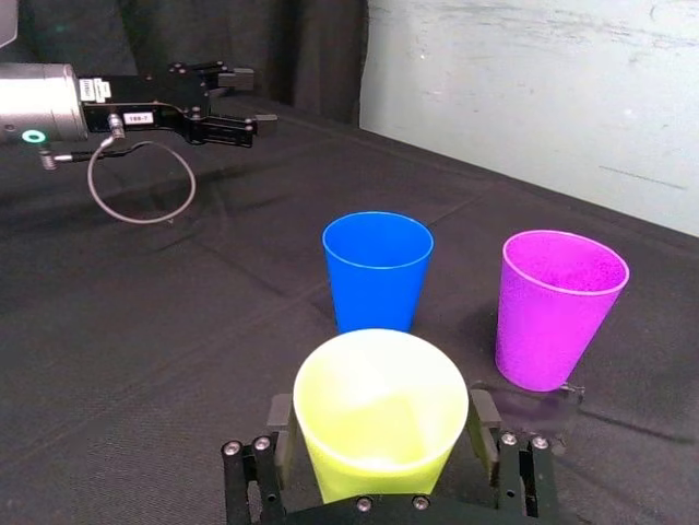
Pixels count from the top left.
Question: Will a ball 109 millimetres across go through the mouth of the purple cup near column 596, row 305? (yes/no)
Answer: no

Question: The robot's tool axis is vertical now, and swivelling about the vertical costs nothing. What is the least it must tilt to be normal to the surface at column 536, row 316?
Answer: approx. 83 deg

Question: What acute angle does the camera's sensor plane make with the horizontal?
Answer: approx. 56 deg

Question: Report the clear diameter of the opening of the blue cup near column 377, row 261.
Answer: approx. 63 millimetres

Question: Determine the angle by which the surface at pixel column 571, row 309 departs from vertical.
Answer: approx. 7 deg

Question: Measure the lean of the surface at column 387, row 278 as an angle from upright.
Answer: approx. 7 deg

